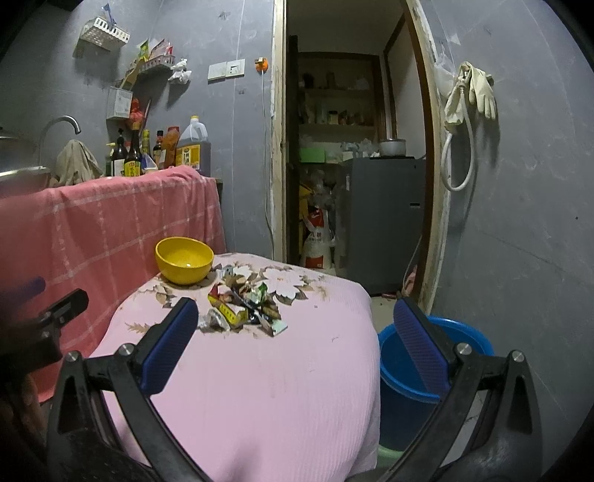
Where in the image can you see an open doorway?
(353,156)

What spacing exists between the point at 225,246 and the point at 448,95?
1100 millimetres

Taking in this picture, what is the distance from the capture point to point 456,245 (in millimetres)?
835

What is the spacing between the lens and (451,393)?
1.67 inches

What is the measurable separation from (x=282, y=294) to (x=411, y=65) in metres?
1.732

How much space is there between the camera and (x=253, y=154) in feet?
2.806

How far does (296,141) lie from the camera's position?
1667 millimetres

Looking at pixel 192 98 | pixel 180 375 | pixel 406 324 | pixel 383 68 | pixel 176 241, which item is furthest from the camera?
pixel 383 68

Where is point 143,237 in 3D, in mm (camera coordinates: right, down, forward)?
(-332, 5, 429)

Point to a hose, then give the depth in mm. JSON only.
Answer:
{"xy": [465, 112], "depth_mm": 578}

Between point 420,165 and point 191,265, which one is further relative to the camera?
point 420,165

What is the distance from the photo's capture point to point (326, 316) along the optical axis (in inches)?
15.11

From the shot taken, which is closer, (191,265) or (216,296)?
(216,296)

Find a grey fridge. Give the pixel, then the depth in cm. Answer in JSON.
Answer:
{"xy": [382, 219], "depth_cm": 121.8}

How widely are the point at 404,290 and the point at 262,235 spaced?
92.2cm

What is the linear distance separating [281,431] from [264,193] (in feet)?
2.679

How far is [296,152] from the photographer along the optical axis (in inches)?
66.68

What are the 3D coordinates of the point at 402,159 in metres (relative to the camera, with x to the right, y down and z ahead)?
(0.622, -0.431, 1.141)

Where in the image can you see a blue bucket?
[413, 372]

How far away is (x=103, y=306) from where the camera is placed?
0.991ft

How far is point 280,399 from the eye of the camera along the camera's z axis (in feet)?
0.697
